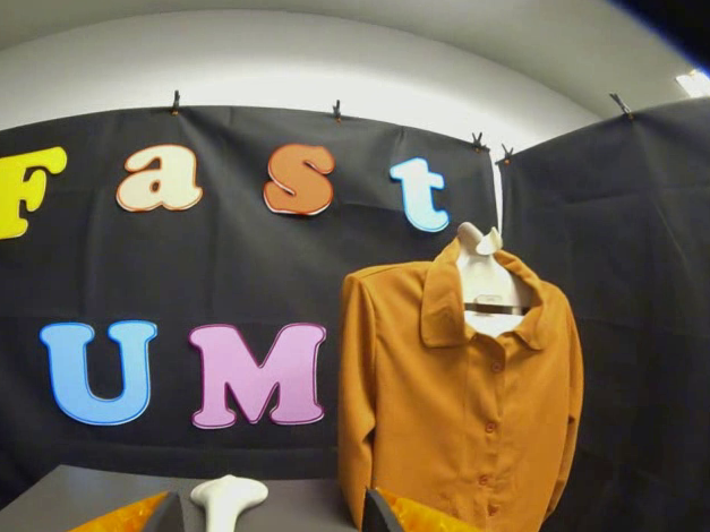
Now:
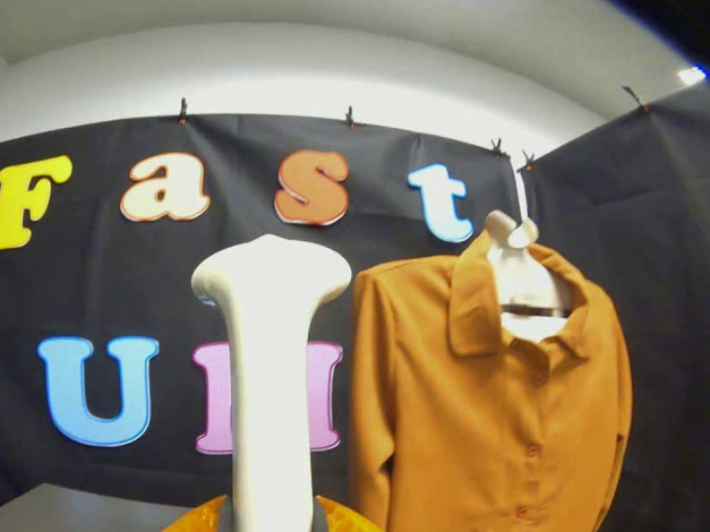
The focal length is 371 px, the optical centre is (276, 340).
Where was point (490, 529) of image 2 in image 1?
[457, 493]
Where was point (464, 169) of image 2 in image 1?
[444, 162]
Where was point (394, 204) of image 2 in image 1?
[376, 195]
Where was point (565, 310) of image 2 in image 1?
[523, 308]
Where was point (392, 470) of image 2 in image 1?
[373, 441]
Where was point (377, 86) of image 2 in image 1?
[366, 79]
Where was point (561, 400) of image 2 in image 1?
[516, 384]
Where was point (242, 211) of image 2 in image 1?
[233, 201]
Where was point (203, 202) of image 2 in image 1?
[196, 193]
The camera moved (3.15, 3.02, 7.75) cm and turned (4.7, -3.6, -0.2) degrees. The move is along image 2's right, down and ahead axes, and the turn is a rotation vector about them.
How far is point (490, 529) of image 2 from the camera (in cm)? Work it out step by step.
Same point in image 1: (457, 493)
Lens distortion: too large to triangulate
Depth by eye ≈ 33.3 cm
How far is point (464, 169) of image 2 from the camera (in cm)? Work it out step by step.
Same point in image 1: (444, 162)
Lens distortion: too large to triangulate
Depth by eye ≈ 100.6 cm
